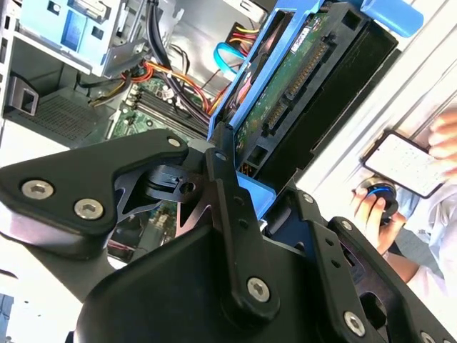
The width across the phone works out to 7.9 cm.
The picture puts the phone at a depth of 50.9 cm.
